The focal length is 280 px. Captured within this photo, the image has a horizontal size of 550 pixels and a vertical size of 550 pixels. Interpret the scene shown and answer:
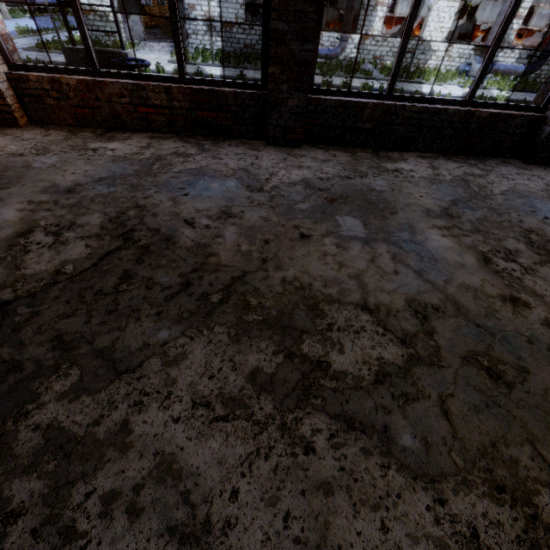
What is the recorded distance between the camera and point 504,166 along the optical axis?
4629 mm

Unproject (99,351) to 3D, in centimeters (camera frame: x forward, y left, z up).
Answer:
(181, 115, -51)

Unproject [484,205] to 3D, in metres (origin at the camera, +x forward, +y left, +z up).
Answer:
(3.59, -2.73, 0.90)

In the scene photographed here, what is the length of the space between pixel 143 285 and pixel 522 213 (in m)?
4.49

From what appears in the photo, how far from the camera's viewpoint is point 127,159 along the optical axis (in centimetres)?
386

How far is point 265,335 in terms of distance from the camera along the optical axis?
1.98 meters

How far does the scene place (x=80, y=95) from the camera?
14.0 ft

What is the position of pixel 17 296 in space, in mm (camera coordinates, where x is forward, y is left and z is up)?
(2080, 1947, -159)

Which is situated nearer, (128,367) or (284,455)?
(284,455)

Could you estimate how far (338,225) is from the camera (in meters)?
3.04

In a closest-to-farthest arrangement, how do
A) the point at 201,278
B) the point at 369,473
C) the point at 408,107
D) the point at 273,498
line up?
the point at 273,498
the point at 369,473
the point at 201,278
the point at 408,107

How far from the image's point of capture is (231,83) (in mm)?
4234

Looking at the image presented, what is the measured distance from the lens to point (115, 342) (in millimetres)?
1863

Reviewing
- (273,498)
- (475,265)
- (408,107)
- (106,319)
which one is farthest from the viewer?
(408,107)

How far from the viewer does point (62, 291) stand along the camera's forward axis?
84.1 inches

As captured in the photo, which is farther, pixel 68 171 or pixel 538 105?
pixel 538 105

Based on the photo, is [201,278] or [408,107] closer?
[201,278]

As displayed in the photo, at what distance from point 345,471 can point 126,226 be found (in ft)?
9.01

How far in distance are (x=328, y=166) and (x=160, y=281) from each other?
10.1ft

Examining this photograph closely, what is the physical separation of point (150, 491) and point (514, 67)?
28458mm

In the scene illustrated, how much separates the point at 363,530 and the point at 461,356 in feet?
4.29

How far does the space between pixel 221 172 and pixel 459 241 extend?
3029 mm

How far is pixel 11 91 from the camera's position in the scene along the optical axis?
4.20m
